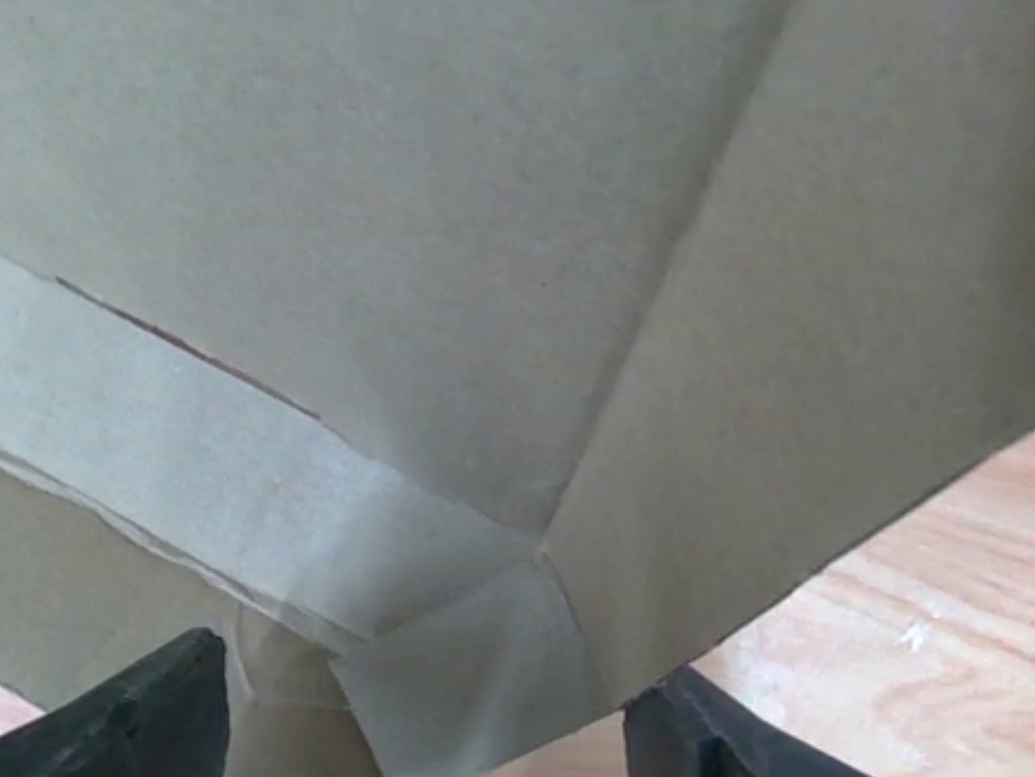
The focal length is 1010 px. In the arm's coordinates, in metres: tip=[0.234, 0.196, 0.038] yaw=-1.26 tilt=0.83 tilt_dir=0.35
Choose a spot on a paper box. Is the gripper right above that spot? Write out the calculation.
Paper box: pixel (242, 375)
Spot straight below the gripper: (431, 642)
Gap right in the picture ≈ -0.029 m
Gap up in the picture ≈ 0.043 m
Picture right, in the arm's axes = (cos(yaw), sin(yaw)) = (cos(-1.26), sin(-1.26)) = (0.306, -0.952)
Picture up, in the arm's axes = (-sin(yaw), cos(yaw)) = (0.952, 0.306)
Move = gap right × picture right + gap up × picture up = -0.029 × (0.306, -0.952) + 0.043 × (0.952, 0.306) = (0.032, 0.041) m
New position = tip + move = (0.234, 0.196) + (0.032, 0.041) = (0.266, 0.237) m
Distance to move = √(0.032² + 0.041²) = 0.052 m
Lined up (within 0.02 m)? 0.052 ≥ 0.02, so no
